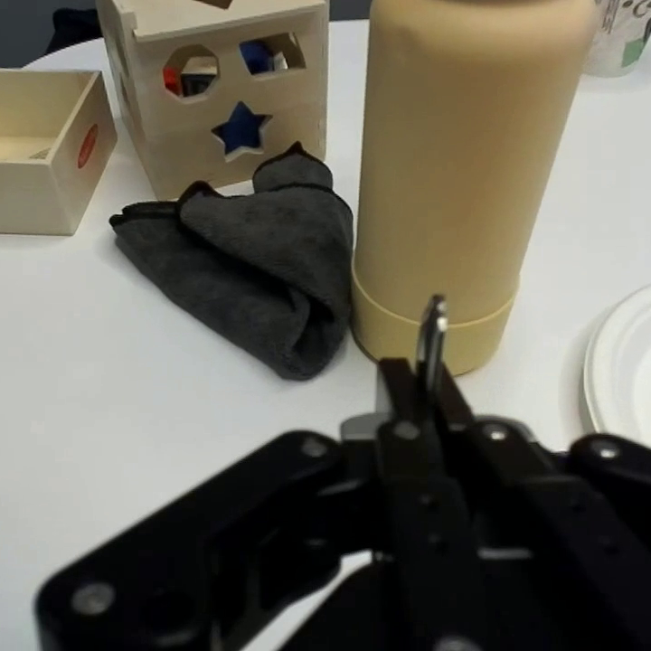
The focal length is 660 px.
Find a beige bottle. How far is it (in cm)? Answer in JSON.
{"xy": [474, 60], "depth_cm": 24.8}
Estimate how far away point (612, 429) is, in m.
0.340
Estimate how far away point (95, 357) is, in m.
0.401
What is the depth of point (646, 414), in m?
0.363
